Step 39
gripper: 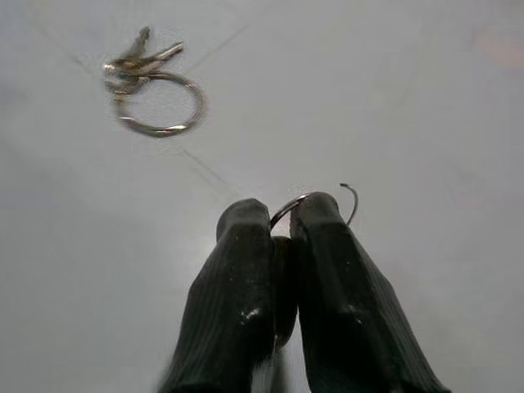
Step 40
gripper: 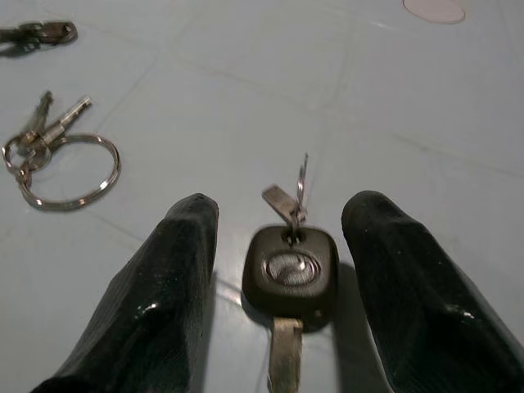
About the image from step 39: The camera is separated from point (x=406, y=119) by 18.6cm.
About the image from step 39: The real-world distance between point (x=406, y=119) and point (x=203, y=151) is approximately 11.5cm.
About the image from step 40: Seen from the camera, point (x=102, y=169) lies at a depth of 14.8cm.
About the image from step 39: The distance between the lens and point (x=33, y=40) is 17.2cm.
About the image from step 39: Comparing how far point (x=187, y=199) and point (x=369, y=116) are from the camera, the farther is point (x=369, y=116).
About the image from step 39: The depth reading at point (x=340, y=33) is 22.0cm.
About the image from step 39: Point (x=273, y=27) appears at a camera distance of 21.0cm.
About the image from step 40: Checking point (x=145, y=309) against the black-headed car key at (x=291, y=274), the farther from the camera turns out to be the black-headed car key at (x=291, y=274).
